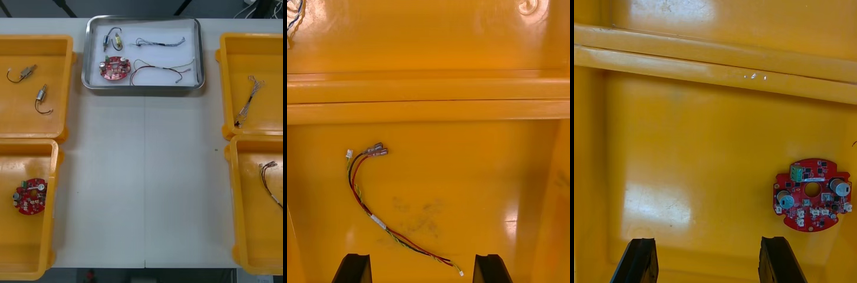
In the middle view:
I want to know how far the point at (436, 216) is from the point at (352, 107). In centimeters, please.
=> The distance is about 17 centimeters.
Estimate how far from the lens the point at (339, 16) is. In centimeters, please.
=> Maybe 20 centimeters.
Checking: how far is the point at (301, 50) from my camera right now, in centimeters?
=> Roughly 21 centimeters.
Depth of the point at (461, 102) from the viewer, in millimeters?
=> Somewhere near 170 millimeters.
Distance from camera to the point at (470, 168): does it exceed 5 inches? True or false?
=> True.
